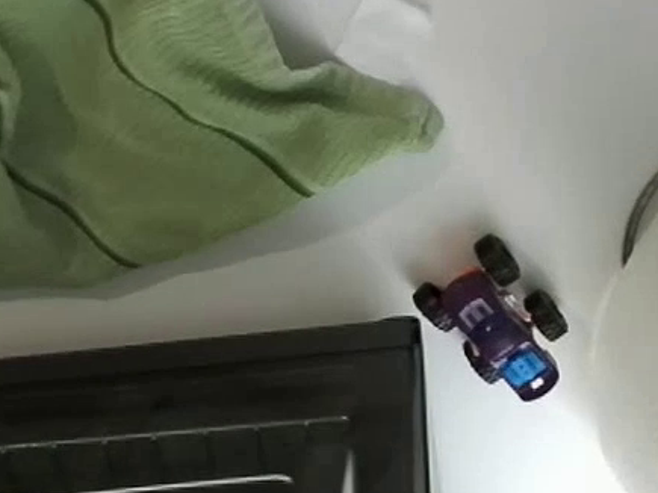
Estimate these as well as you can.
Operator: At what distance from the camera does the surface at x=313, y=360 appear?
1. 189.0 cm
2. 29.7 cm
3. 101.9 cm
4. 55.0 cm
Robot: 4
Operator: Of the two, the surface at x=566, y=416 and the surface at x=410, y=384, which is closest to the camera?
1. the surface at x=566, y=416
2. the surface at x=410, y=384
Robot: 2
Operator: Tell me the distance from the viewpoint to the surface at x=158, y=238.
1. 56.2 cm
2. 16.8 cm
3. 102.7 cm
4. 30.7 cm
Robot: 1
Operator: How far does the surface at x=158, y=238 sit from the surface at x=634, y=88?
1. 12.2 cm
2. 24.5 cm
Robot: 2
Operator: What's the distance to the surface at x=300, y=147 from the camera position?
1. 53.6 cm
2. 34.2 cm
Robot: 1
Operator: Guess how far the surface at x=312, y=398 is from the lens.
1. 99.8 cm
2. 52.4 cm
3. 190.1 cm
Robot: 2
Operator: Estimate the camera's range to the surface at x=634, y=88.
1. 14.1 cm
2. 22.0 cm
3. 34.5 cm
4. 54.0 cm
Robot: 4
